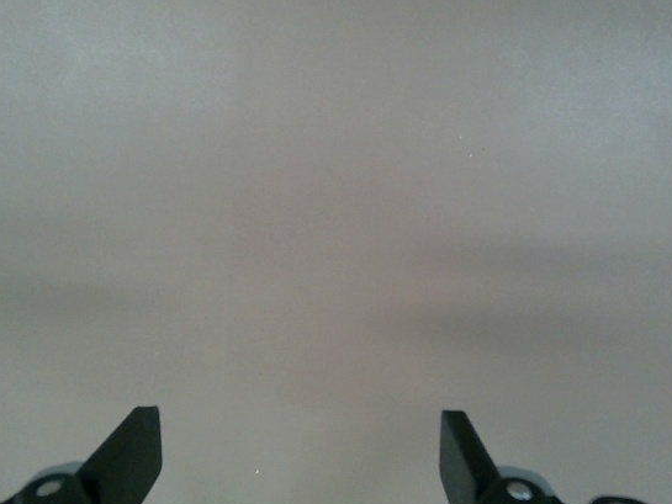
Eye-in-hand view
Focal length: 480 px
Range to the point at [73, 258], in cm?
54.1 centimeters.

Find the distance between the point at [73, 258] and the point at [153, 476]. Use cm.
46.8 centimeters.

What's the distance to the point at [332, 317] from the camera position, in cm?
56.2 centimeters.

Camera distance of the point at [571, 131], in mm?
512 millimeters.

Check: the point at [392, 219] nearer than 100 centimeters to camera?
Yes.

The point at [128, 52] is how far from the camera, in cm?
48.8 centimeters.

